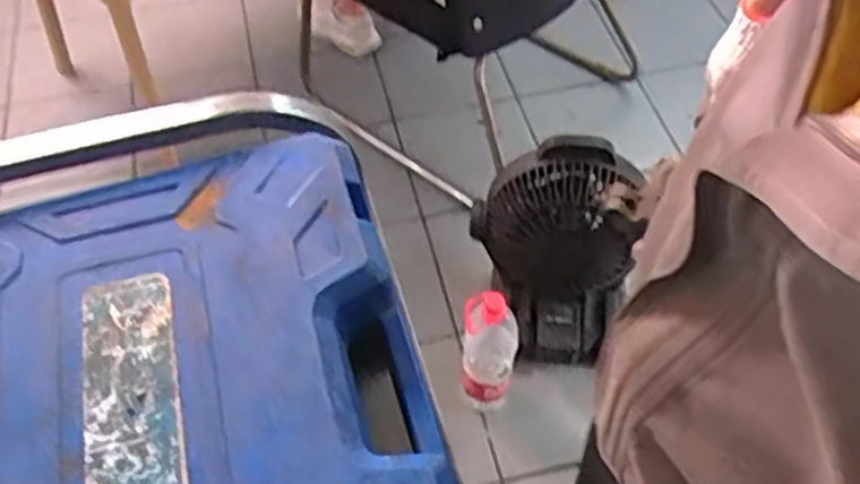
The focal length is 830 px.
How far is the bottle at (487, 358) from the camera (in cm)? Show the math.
Edges: (492, 290), (487, 410)
Physical size: about 20.2 cm
Size in pixels = sqrt((492 - 487)^2 + (410 - 290)^2) = 120 px
Distance from the camera = focal length * physical size / size in pixels = 830 * 20.2 / 120 = 139.7 cm
